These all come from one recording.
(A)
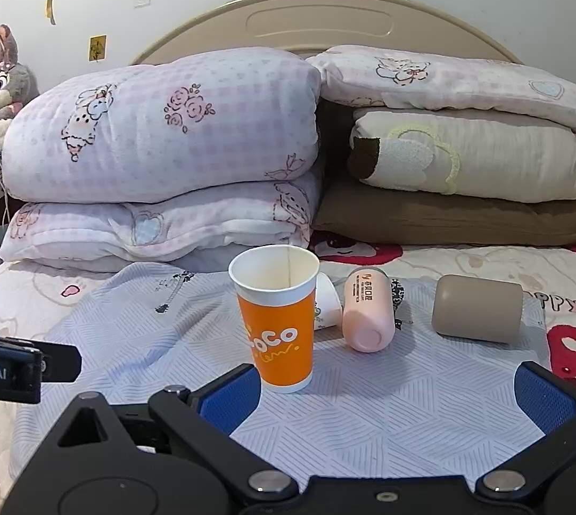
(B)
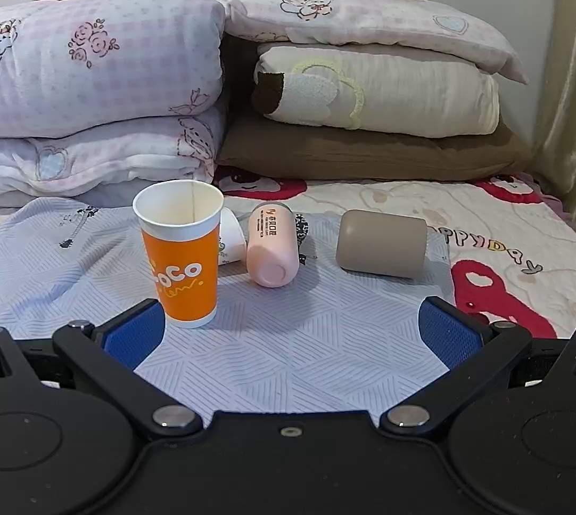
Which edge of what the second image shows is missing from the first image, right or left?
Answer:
right
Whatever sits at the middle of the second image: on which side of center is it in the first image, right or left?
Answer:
right
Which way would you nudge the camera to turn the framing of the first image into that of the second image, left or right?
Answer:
right
